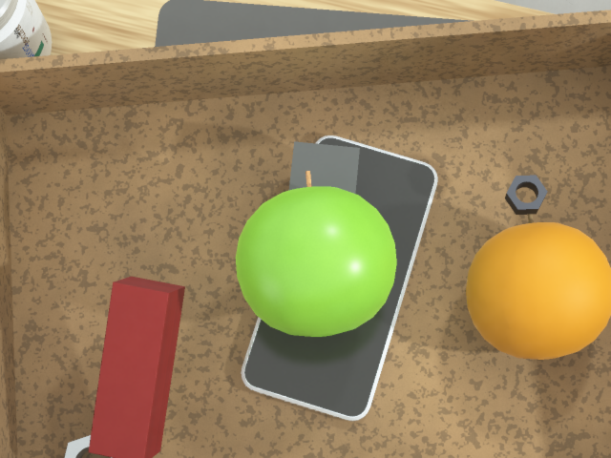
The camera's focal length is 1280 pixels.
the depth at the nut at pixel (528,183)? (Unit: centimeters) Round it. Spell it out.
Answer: seventy centimetres
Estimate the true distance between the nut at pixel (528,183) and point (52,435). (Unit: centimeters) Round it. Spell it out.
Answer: thirty centimetres
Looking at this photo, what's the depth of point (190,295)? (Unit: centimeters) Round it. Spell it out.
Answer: seventy-four centimetres
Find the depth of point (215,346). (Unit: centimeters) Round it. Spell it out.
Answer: seventy-three centimetres
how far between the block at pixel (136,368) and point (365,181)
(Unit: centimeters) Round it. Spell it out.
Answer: eighteen centimetres
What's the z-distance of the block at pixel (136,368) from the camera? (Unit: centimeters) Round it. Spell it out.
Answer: sixty-six centimetres
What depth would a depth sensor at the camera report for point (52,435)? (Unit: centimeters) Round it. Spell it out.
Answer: seventy-two centimetres
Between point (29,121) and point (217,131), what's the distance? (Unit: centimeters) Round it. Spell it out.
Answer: eleven centimetres
